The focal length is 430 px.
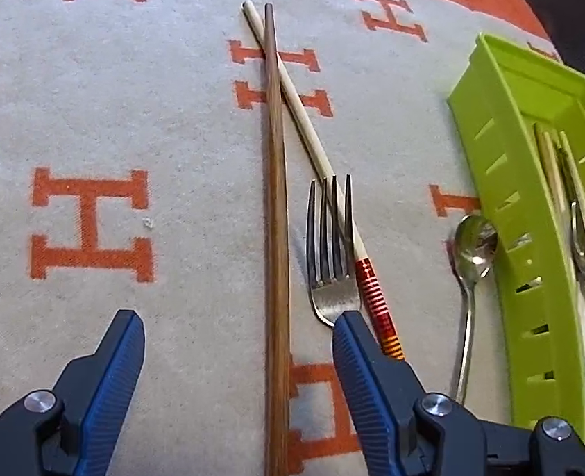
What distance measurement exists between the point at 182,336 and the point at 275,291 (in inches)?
1.47

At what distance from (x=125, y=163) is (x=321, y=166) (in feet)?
0.266

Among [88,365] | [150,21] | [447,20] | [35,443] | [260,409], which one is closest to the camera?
[35,443]

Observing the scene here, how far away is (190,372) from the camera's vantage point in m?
0.139

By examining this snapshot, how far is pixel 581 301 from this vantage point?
0.642 feet

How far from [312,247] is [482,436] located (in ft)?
0.348

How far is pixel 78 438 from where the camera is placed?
6.7 centimetres

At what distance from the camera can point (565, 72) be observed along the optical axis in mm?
220

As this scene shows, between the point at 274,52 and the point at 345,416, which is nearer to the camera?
the point at 345,416

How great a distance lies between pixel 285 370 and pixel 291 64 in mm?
145

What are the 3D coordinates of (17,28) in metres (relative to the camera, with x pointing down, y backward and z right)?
(-0.106, -0.163, -0.136)

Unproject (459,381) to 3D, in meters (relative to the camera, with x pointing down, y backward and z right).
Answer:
(0.061, -0.165, 0.072)

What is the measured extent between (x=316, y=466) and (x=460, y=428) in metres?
0.082

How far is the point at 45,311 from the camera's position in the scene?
0.423 feet

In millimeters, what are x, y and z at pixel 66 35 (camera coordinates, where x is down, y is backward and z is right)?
(-99, -170, -107)

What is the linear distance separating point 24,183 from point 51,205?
0.052ft

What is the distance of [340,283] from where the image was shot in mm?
166

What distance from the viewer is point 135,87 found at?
170 millimetres

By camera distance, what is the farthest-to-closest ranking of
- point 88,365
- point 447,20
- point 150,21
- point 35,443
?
point 447,20
point 150,21
point 88,365
point 35,443

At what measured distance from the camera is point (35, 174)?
0.471 ft

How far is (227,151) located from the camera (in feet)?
0.567

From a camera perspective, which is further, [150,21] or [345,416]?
[150,21]

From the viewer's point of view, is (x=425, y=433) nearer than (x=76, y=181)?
Yes
